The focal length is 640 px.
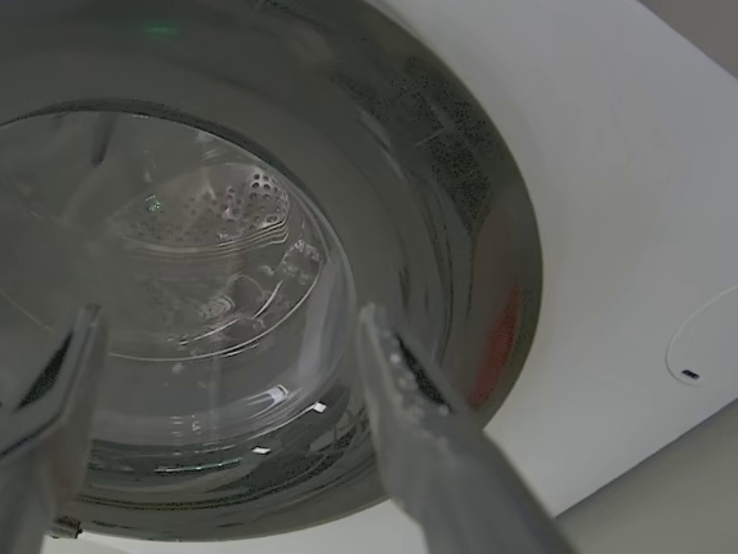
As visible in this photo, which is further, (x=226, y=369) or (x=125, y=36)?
(x=226, y=369)

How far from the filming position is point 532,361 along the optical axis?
50.5 cm

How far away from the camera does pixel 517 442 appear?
566 millimetres

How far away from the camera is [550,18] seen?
344 mm

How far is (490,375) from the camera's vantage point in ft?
1.416

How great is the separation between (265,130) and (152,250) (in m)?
0.181

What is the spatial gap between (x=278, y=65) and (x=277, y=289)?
222 mm

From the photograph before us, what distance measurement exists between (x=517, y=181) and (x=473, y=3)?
0.294ft

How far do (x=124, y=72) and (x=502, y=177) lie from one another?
188 millimetres

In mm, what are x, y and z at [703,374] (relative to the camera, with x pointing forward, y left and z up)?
(547, -249, -75)

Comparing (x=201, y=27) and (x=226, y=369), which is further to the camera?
(x=226, y=369)

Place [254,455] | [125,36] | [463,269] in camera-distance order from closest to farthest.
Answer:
[125,36] → [463,269] → [254,455]

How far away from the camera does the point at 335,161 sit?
329mm

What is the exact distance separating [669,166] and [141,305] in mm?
366

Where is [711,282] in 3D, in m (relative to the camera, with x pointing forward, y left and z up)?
(0.484, -0.225, -0.004)

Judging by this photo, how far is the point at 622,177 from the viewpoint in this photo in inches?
16.31

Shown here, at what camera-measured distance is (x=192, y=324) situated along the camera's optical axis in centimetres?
50.1

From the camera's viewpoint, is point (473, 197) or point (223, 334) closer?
point (473, 197)

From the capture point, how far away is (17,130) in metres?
0.338

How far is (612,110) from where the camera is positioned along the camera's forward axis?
0.384 metres

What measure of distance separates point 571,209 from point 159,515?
1.301 feet

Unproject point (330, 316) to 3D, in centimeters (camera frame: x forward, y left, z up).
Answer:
(45.6, 2.8, -2.8)

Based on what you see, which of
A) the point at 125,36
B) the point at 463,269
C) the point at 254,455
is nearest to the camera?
the point at 125,36
